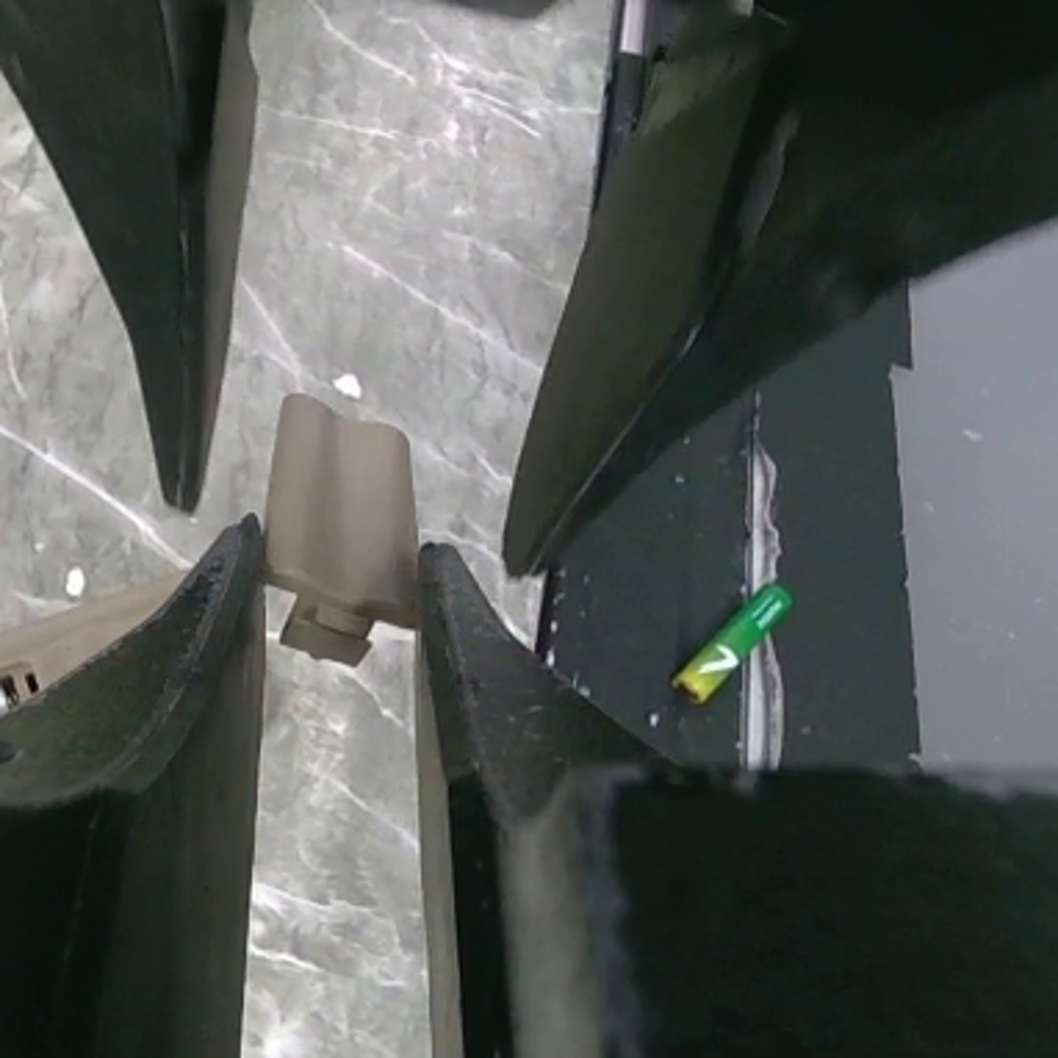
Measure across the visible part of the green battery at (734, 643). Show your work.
Real span: about 4.4 cm
Opposite edges: (688, 692), (785, 589)
Span in the image = sqrt((785 - 688)^2 + (692 - 589)^2) = 141 px
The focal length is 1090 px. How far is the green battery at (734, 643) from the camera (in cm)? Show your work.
Distance from the camera = focal length * real span / span in the image = 1090 * 4.4 / 141 = 34.0 cm
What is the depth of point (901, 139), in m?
0.09
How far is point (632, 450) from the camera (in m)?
0.14
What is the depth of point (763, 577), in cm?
34.1
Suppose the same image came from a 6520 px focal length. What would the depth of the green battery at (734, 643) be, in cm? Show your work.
Distance from the camera = focal length * real span / span in the image = 6520 * 4.4 / 141 = 203.5 cm
